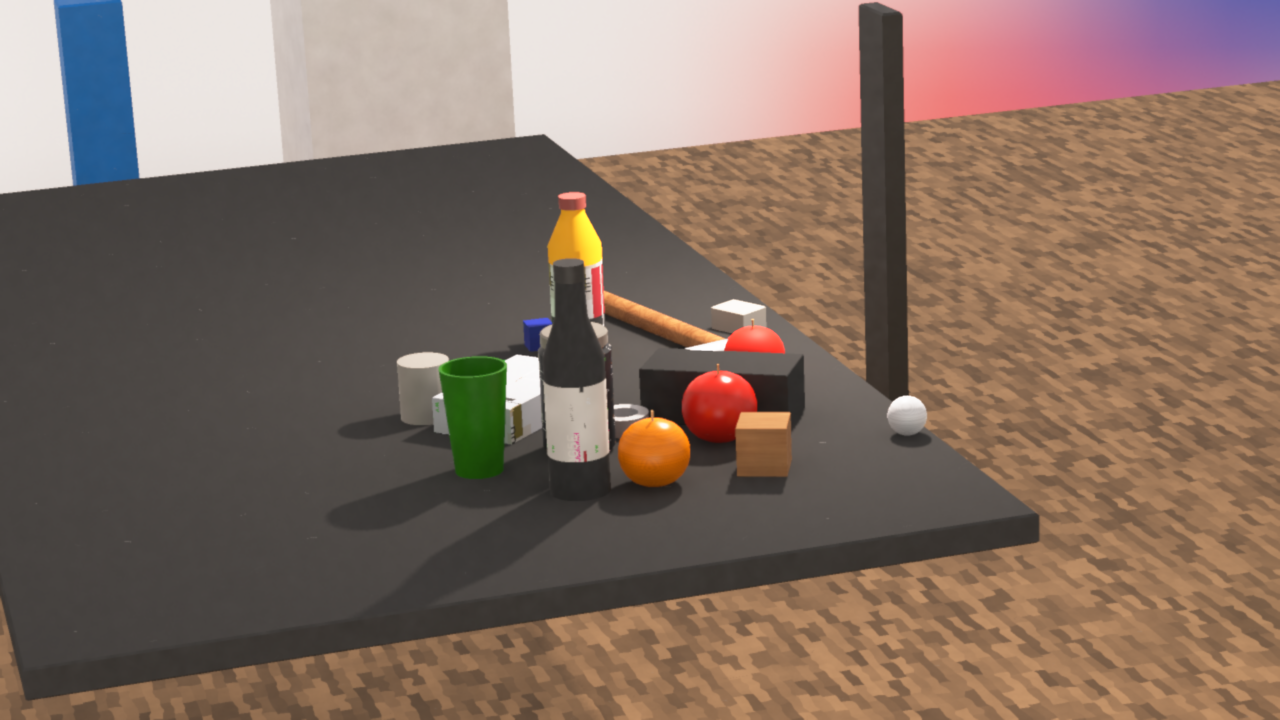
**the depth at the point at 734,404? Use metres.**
2.86 meters

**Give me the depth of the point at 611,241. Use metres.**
3.67 meters

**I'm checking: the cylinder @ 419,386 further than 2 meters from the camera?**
yes

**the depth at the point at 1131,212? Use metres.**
6.89 meters

